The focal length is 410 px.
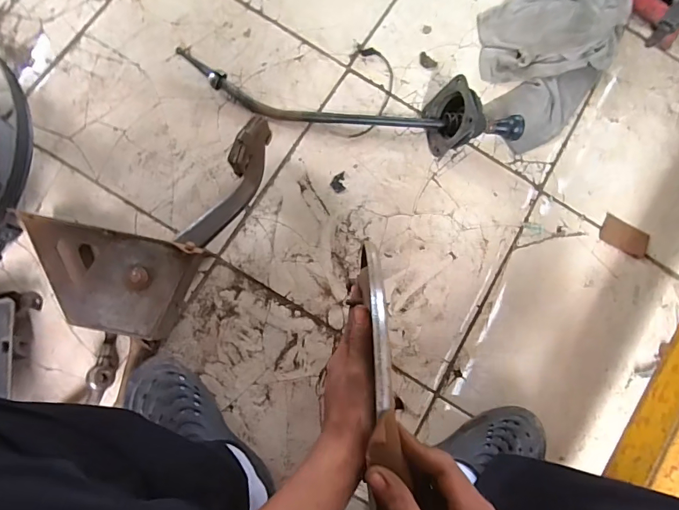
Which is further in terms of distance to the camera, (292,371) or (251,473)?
(292,371)

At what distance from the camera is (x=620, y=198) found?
0.708m

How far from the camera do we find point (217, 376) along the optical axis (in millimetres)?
607

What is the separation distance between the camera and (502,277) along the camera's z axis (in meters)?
0.679

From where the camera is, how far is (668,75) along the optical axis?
761mm

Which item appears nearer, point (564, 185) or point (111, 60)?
point (111, 60)

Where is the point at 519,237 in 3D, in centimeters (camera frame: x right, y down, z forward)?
(30.7, -3.0, 69.6)

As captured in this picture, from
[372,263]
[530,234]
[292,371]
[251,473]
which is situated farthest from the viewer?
[530,234]

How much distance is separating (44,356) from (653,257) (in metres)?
0.979

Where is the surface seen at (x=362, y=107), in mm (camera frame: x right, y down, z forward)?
(39, -248, 690)

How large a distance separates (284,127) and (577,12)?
0.524 metres

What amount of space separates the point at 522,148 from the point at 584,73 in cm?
18.2

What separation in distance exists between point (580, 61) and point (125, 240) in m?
0.792

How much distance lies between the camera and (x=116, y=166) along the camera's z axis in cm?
63.0

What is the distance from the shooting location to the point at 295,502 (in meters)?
0.305

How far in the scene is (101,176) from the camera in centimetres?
62.7

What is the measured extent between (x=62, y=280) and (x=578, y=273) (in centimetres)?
78.1

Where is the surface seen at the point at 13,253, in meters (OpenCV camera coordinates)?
(-0.472, -0.003, 0.592)

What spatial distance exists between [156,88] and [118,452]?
530 mm

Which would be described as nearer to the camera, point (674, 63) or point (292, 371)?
point (292, 371)

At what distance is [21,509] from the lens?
256mm

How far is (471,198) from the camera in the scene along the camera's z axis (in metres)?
0.692

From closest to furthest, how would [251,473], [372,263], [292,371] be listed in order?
[372,263] → [251,473] → [292,371]
